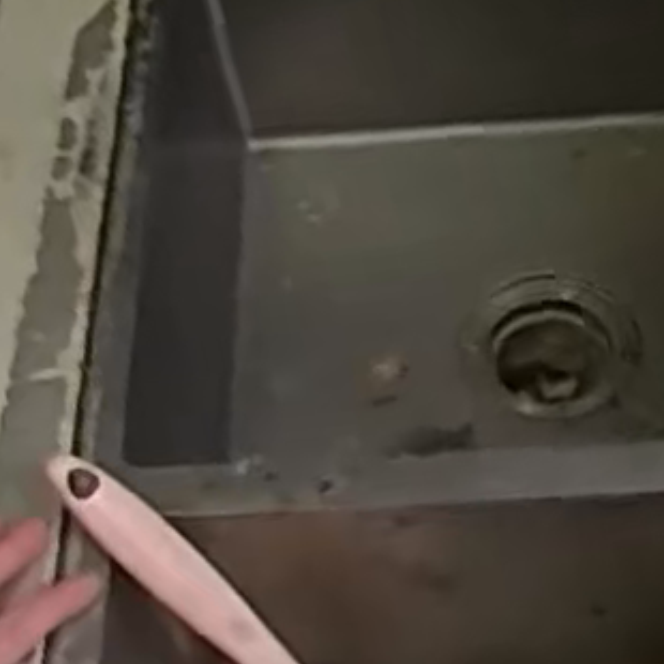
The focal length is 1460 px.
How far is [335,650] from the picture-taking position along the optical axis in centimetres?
75.5

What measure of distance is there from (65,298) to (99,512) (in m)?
0.138

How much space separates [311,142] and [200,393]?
379 millimetres

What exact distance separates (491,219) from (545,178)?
46mm

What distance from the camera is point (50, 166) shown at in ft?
2.589

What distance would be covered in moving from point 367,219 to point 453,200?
58 millimetres

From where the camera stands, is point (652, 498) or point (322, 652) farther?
point (322, 652)

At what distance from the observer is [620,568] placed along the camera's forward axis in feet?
2.248

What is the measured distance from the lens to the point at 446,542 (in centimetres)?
67.0

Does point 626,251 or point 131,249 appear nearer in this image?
point 131,249

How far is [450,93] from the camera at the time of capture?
3.827 ft

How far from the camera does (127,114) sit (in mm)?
802

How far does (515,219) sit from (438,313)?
8.5 centimetres

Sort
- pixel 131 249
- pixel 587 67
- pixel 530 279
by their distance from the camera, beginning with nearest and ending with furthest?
1. pixel 131 249
2. pixel 530 279
3. pixel 587 67

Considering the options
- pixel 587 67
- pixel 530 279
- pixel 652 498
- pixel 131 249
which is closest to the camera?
pixel 652 498

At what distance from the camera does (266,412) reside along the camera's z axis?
3.002 ft

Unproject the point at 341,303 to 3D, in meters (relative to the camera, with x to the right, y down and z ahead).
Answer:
(0.007, -0.018, 0.943)

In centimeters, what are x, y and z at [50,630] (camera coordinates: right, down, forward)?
(-11.8, 12.5, 61.0)

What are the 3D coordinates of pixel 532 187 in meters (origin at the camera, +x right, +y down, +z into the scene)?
(0.133, -0.095, 0.972)

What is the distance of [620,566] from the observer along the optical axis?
0.684m

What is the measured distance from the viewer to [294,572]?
691 mm

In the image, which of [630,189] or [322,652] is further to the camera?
[630,189]

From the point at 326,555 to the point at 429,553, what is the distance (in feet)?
0.158
